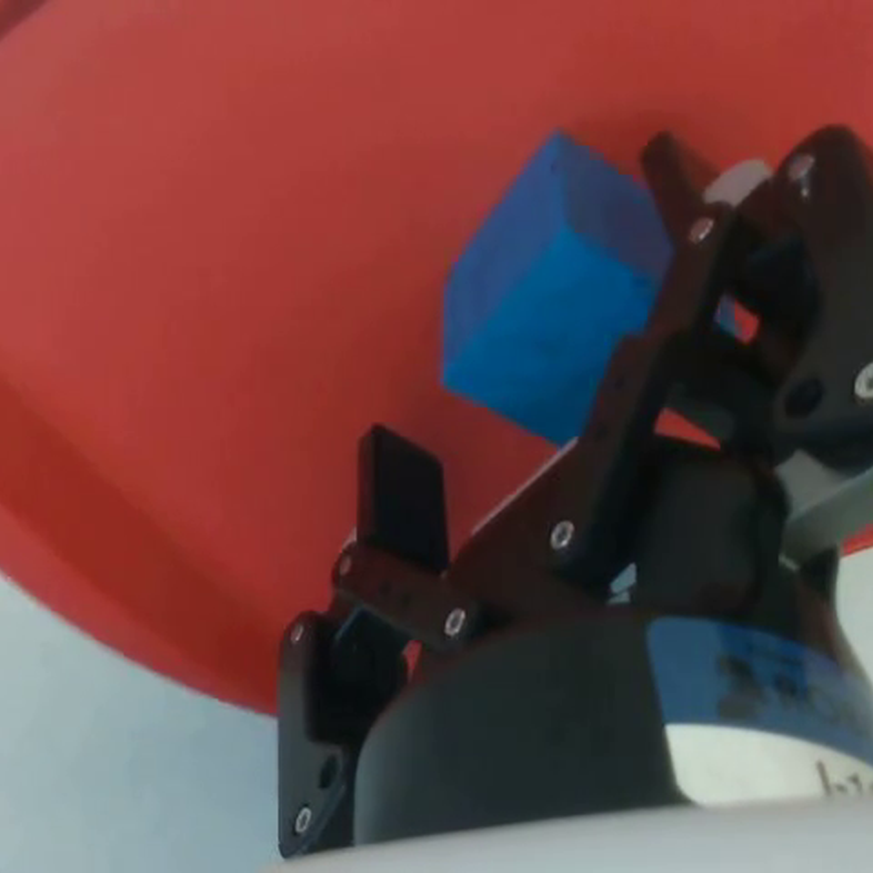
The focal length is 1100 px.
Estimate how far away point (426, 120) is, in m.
0.269
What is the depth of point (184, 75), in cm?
26.6
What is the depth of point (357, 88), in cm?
26.5
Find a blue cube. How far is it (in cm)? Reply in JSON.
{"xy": [553, 280], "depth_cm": 22.6}
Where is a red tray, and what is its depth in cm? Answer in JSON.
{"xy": [100, 273], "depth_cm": 30.5}
